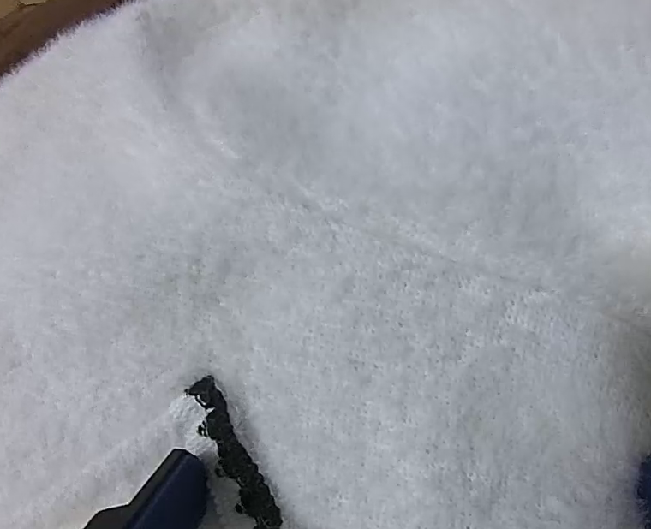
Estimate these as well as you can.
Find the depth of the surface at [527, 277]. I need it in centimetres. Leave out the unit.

10.5

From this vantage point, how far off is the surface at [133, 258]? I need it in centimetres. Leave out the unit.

12.7

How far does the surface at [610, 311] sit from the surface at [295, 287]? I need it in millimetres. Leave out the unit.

68

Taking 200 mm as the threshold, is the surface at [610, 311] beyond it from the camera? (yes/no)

No

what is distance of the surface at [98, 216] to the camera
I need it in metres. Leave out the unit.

0.137

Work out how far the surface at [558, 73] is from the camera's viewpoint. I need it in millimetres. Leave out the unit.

108

